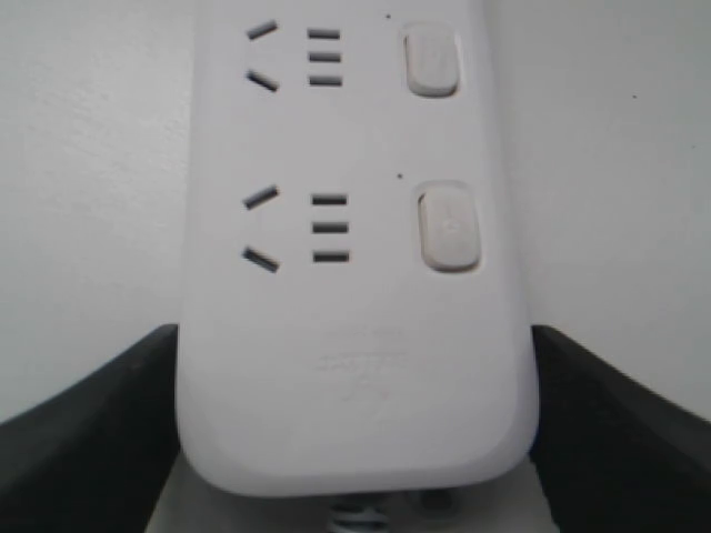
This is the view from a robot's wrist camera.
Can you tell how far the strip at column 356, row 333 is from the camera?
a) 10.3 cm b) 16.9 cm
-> a
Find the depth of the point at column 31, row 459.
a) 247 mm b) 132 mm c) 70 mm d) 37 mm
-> c
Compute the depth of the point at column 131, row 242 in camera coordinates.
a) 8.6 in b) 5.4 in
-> b
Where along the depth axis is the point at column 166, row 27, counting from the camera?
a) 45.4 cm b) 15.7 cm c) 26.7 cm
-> b
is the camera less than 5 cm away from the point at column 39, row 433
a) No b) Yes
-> a
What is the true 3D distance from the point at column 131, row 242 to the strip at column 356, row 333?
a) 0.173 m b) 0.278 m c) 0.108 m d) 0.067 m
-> d
